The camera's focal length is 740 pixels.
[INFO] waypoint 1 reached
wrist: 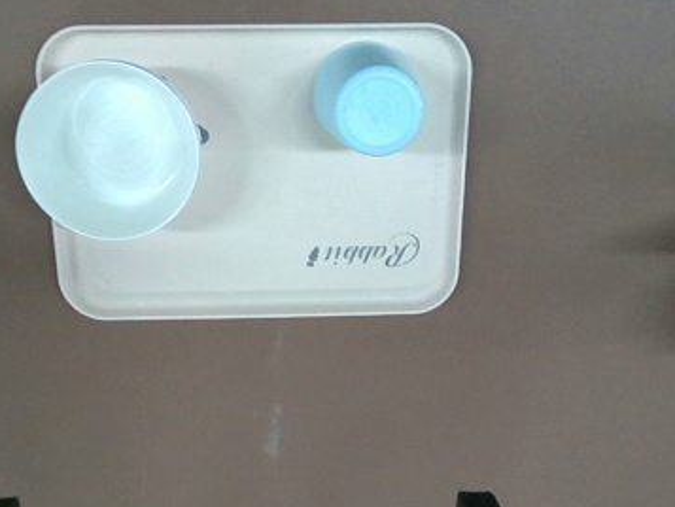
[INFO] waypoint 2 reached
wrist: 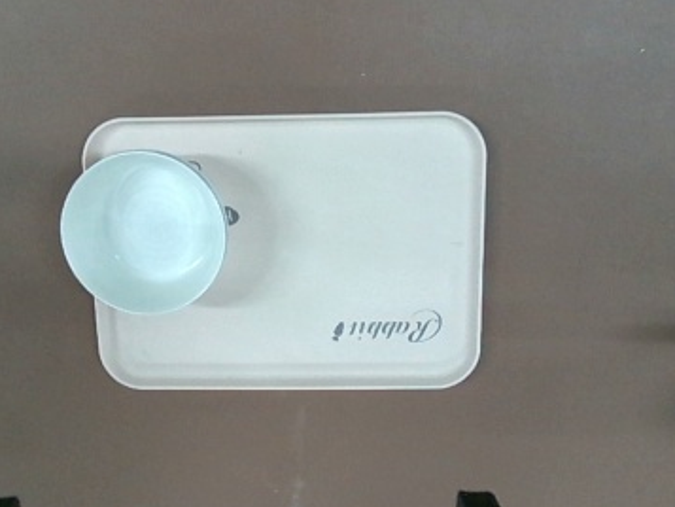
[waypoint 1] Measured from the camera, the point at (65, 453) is 60.7 centimetres away.
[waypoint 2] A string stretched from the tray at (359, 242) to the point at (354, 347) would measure 8.6 centimetres.
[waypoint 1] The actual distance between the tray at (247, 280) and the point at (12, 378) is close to 21.0 centimetres.
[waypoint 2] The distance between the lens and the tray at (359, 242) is 57.6 centimetres.
